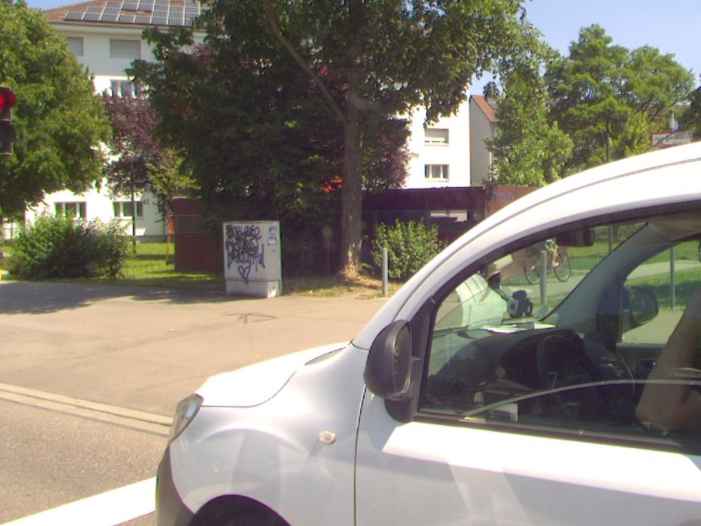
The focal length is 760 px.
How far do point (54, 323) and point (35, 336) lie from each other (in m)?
1.05

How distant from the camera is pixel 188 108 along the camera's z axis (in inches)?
627

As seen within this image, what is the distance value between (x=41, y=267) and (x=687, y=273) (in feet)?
68.8

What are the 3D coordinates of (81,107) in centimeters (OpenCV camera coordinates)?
(-1087, -617, 3220)

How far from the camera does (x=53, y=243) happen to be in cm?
2066

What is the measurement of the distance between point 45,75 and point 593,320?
3106 cm

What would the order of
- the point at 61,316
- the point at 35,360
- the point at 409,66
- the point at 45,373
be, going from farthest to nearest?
the point at 409,66, the point at 61,316, the point at 35,360, the point at 45,373

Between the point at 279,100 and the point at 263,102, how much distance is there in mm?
970

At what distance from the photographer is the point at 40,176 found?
30097 millimetres

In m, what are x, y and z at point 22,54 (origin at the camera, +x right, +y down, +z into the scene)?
(-12.50, -7.78, 30.50)

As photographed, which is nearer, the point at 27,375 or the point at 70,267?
the point at 27,375

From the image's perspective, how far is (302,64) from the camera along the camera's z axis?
15668mm

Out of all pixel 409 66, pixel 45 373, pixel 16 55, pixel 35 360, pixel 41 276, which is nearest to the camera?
pixel 45 373

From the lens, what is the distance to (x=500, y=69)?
18431mm

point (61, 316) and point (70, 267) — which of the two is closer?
point (61, 316)

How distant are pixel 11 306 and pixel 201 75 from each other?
20.6ft

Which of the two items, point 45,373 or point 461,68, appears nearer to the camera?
point 45,373

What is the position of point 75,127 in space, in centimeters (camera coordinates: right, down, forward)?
(-1057, -510, 3065)

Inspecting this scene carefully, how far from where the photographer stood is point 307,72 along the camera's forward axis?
15.9m

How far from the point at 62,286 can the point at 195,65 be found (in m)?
5.61

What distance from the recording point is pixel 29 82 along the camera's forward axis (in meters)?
33.1

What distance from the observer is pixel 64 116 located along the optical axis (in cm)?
3093

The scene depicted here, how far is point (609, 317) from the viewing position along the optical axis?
3269mm
